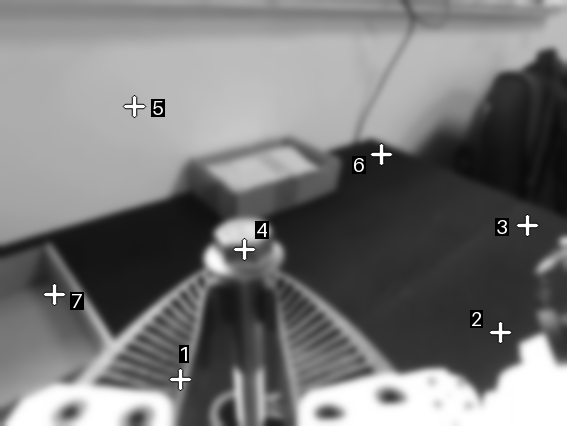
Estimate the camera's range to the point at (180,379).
8.5 cm

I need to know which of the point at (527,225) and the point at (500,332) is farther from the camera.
the point at (527,225)

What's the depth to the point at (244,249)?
11.4 cm

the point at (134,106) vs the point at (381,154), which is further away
the point at (381,154)

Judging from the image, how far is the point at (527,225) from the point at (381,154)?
23.2 cm

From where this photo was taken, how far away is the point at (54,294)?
35.6 cm

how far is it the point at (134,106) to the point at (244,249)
39.7 cm

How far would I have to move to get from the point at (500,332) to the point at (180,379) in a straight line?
36.3 cm

